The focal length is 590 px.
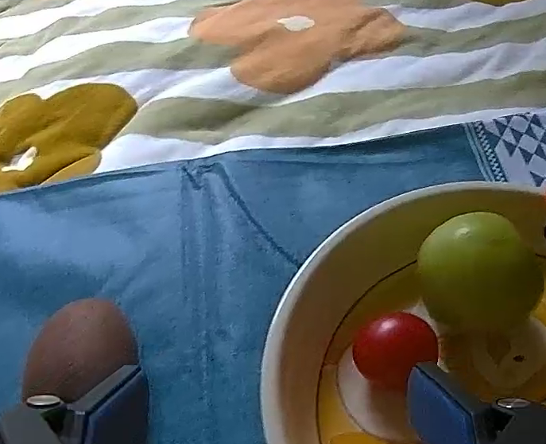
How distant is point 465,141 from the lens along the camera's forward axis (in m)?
0.331

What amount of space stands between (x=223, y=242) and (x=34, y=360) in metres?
0.112

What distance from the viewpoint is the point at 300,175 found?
0.322 metres

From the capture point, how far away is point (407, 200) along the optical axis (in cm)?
25.7

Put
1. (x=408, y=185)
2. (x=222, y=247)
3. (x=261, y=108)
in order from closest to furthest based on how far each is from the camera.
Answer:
1. (x=222, y=247)
2. (x=408, y=185)
3. (x=261, y=108)

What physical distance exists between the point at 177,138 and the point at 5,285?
0.386 meters

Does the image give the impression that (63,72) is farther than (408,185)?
Yes

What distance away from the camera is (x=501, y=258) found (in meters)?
0.214

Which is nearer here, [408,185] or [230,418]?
[230,418]

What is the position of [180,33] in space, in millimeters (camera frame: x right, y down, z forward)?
(-128, -259, 780)

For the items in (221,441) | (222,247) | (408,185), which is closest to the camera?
(221,441)

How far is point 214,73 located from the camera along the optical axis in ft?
2.338

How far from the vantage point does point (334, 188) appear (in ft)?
1.032

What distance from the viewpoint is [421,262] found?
230mm

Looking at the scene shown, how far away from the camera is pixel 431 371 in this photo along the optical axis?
13.3 centimetres

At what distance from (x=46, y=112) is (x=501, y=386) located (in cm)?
62.5

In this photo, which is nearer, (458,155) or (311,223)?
(311,223)

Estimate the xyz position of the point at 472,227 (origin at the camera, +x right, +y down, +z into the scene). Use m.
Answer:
(0.078, 0.002, 0.222)

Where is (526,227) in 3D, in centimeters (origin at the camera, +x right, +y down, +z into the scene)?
(11.8, 0.2, 25.9)

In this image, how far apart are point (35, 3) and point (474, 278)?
0.946m

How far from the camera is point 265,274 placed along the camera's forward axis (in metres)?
0.278

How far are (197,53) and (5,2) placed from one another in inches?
18.21

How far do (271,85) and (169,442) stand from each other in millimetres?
540
